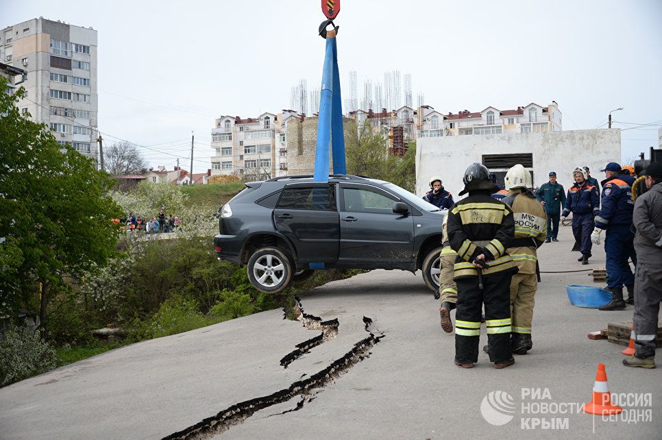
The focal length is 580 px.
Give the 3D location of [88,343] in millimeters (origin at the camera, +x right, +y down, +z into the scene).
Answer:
(-7243, 3668, 17344)

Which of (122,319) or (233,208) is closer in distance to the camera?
(233,208)

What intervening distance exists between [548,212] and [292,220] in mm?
8712

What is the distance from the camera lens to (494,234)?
5.57m

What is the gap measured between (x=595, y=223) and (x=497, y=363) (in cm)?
338

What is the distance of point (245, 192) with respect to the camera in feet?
35.5

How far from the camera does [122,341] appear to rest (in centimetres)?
1656

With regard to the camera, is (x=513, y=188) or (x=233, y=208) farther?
(x=233, y=208)

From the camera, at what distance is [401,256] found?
9.95m

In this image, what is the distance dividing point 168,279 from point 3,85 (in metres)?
7.54

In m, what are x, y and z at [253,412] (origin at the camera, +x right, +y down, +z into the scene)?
(-0.66, 1.65, 4.99)

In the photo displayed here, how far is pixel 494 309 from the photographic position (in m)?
5.45

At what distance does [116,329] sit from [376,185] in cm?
1098

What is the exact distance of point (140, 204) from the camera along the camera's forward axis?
180 feet

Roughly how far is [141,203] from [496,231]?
176 ft

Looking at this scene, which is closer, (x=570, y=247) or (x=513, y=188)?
(x=513, y=188)

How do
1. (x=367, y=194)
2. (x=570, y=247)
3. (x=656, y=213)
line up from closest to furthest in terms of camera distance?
(x=656, y=213) → (x=367, y=194) → (x=570, y=247)

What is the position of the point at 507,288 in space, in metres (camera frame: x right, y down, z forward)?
(1.68, 0.65, 5.52)

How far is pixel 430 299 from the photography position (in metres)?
9.70

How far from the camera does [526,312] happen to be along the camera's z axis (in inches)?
233

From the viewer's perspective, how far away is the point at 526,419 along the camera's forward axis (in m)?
4.16

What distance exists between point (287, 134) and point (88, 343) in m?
43.6

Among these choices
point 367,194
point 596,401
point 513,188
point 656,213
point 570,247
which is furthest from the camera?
point 570,247
